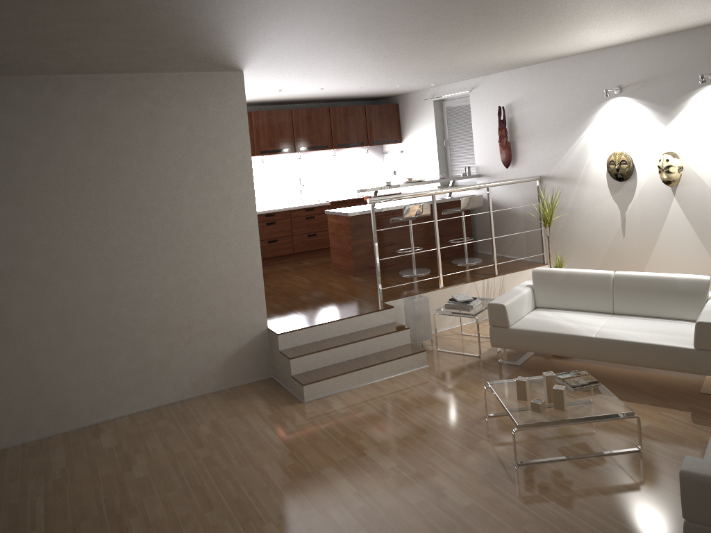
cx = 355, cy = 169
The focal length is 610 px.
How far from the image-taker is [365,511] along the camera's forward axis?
338 centimetres

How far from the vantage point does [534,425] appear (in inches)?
146

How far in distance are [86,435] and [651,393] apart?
4.29 metres

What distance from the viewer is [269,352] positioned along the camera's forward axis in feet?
18.3

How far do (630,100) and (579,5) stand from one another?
2.46m

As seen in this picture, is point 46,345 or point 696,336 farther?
point 46,345

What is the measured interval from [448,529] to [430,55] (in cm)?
378

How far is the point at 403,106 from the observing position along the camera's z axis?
9653mm

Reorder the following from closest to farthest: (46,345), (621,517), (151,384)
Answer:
(621,517), (46,345), (151,384)

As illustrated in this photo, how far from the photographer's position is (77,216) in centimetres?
484

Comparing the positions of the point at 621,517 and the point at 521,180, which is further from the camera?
the point at 521,180

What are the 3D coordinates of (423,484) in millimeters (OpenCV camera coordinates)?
(404, 1862, 3587)

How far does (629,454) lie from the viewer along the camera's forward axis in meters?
3.71

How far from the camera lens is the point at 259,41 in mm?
4148

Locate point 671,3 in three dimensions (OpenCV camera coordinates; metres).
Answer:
(2.14, -1.13, 4.12)

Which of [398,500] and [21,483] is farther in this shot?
[21,483]

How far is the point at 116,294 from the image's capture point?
4.97m

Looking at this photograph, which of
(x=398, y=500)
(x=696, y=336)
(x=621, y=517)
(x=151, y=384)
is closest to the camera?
(x=621, y=517)

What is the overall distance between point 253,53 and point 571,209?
13.4 feet

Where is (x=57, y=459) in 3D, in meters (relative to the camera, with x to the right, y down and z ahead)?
(-2.13, 2.07, 4.33)

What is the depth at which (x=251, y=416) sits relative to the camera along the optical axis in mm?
4748

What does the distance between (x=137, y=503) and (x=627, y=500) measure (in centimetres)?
282

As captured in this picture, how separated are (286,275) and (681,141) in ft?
15.9
